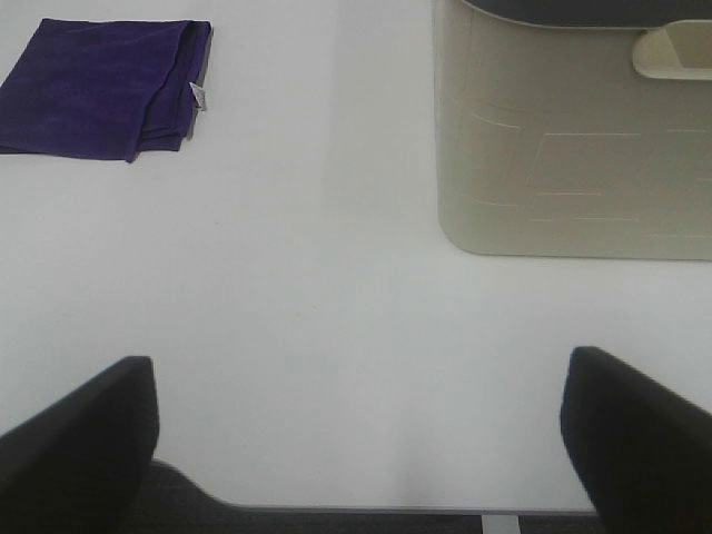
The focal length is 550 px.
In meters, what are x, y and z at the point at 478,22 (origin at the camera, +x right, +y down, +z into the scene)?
(0.052, -0.096, 0.239)

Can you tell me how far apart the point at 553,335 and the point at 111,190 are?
13.40 inches

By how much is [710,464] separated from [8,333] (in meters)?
0.405

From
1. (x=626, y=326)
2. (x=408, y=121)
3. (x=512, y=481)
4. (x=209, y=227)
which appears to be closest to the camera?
(x=512, y=481)

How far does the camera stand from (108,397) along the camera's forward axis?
0.321ft

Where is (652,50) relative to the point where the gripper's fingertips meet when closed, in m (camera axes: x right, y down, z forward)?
(0.133, -0.120, 0.132)

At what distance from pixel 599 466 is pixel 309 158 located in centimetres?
37.0

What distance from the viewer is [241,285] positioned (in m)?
0.386

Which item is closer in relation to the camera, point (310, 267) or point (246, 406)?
point (246, 406)

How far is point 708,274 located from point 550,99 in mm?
209

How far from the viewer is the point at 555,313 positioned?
368 millimetres

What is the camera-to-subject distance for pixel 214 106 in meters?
0.483

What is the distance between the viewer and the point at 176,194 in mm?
431

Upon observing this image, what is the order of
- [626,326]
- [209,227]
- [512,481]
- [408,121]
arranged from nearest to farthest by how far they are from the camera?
[512,481] < [626,326] < [209,227] < [408,121]

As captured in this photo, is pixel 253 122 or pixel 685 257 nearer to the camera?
pixel 685 257

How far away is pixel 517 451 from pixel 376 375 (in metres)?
0.092

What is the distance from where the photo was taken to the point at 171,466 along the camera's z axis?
12.71 inches

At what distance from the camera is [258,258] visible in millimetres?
398

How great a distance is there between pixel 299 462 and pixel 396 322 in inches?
4.14

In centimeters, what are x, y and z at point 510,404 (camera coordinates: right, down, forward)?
(9.2, 9.4, 33.6)

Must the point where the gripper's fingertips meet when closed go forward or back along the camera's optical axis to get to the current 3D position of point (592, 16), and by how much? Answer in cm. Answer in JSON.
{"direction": "forward", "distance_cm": 10.0}

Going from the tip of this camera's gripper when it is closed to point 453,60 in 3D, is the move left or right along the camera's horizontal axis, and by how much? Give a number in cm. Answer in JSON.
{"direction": "right", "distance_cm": 4.7}

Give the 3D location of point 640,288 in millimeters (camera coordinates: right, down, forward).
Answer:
(190, 27, 375)

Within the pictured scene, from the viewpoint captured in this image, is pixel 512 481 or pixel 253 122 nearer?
pixel 512 481

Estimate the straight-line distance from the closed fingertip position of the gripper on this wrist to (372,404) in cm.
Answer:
22.7

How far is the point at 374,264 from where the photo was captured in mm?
393

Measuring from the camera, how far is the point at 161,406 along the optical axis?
1.121 feet
